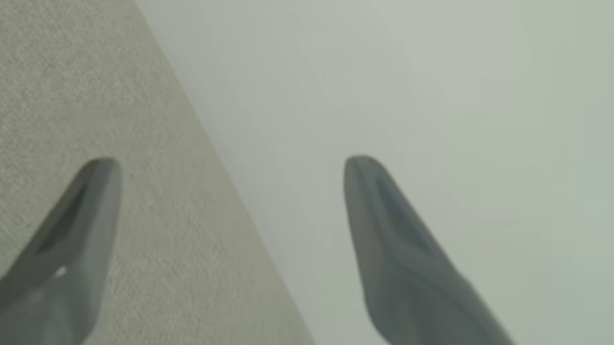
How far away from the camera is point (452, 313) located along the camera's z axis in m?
0.08

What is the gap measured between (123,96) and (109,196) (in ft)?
0.85

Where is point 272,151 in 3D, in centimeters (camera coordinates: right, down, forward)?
(-4.6, -2.8, 72.4)

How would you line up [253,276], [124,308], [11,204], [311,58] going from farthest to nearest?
[311,58] > [253,276] > [124,308] > [11,204]

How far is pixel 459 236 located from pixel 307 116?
0.28 meters

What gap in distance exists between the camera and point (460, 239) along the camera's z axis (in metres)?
0.81

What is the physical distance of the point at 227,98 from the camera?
67.9 cm

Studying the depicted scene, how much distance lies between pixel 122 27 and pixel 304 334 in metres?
0.36

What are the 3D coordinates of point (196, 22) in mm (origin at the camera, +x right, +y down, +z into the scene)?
(-125, -169, 623)

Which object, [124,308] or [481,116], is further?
[481,116]

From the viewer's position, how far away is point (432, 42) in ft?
2.10

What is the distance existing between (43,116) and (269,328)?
0.952 feet

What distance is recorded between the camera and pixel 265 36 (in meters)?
0.63

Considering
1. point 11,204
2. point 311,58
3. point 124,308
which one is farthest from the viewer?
point 311,58

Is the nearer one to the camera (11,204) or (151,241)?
(11,204)

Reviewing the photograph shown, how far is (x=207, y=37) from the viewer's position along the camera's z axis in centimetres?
63.3

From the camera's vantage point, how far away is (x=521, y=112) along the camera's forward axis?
69.1 centimetres

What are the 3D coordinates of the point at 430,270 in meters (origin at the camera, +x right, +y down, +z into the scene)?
(0.017, 0.013, 0.082)

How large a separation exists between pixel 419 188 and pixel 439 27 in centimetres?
21.7

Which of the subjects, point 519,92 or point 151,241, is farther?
point 519,92

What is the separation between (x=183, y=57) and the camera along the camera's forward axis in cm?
64.6

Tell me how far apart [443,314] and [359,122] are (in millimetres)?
629

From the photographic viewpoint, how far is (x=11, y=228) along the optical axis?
21.9 cm
